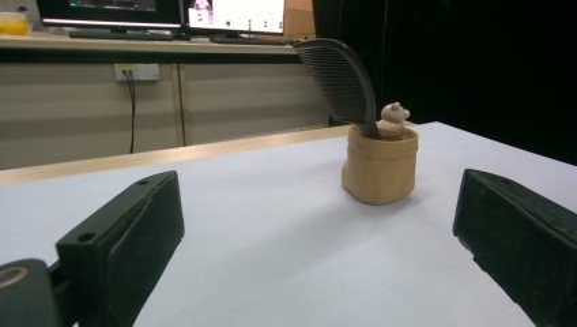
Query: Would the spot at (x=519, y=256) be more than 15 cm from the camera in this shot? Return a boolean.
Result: false
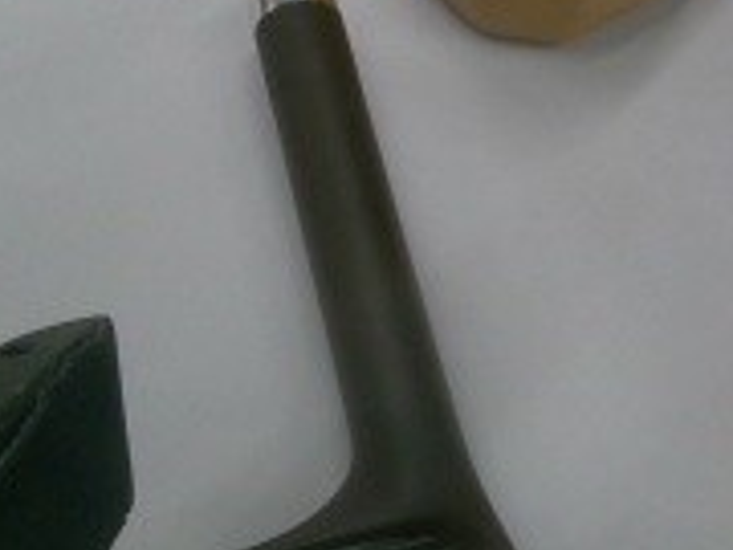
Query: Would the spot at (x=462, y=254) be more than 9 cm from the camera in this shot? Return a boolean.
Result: true
